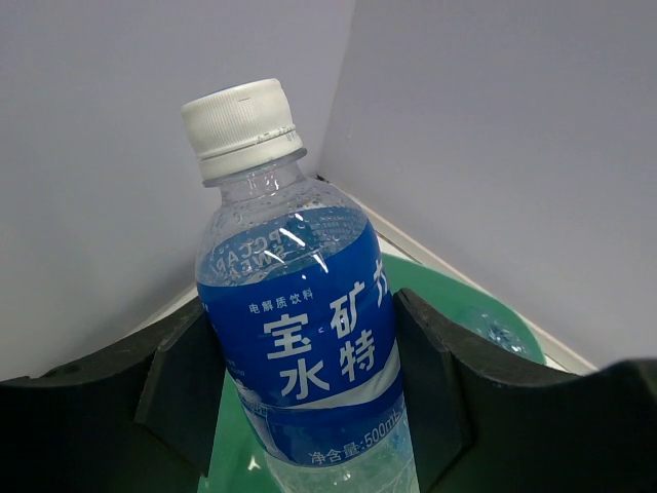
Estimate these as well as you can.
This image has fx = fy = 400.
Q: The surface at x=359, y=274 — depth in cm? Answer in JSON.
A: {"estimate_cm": 10.8}
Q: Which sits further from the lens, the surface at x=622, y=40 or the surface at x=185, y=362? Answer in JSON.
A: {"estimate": "surface at x=622, y=40"}
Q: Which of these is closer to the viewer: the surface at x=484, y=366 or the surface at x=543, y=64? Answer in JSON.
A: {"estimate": "surface at x=484, y=366"}
